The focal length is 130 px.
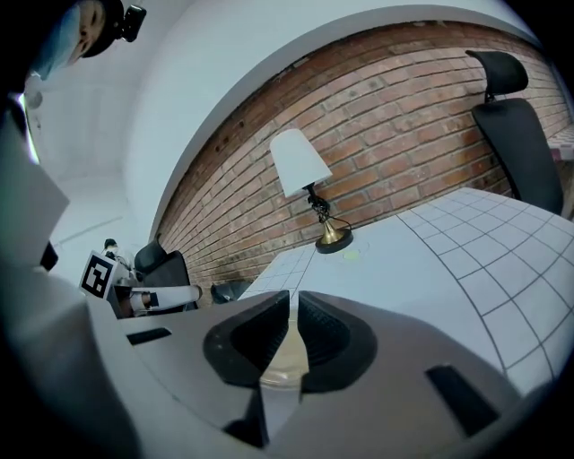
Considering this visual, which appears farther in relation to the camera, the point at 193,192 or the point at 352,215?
the point at 193,192

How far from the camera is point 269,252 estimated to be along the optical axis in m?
0.705

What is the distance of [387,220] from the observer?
401 mm

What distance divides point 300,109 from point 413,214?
539 millimetres

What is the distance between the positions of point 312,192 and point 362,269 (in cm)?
26.7

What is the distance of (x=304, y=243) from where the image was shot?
60.5cm

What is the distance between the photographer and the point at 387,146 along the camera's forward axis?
36.4 centimetres

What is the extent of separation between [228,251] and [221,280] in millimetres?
385

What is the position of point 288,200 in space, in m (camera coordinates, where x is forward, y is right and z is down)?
(0.568, -0.012, -0.111)

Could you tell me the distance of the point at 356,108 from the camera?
13.98 inches

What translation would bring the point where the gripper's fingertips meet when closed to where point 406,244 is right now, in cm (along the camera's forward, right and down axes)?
(14.5, 26.8, -1.2)

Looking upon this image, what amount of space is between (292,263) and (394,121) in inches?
23.94

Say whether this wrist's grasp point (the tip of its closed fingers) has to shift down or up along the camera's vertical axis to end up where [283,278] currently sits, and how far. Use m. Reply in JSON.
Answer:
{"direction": "down", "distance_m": 0.104}

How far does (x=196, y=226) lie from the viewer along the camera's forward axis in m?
0.916

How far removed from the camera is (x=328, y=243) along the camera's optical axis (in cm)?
41.9

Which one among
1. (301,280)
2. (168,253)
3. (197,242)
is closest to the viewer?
(301,280)

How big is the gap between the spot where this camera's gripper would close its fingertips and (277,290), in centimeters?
26.9

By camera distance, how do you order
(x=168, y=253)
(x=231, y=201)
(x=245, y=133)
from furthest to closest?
(x=168, y=253) → (x=231, y=201) → (x=245, y=133)

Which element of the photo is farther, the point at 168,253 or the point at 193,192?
the point at 168,253

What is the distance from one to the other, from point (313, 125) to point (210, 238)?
0.923 meters

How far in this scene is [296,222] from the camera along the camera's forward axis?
587 millimetres

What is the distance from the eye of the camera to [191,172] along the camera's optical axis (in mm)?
758

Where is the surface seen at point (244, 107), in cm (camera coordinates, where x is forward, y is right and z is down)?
(49.0, -21.6, -55.2)

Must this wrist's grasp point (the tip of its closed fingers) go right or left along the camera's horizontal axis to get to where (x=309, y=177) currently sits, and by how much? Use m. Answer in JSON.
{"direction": "right", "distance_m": 0.056}

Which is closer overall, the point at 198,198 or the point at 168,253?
the point at 198,198

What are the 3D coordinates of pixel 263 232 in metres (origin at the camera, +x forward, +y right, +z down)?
(0.676, -0.141, 0.032)

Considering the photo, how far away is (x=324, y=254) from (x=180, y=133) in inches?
35.16
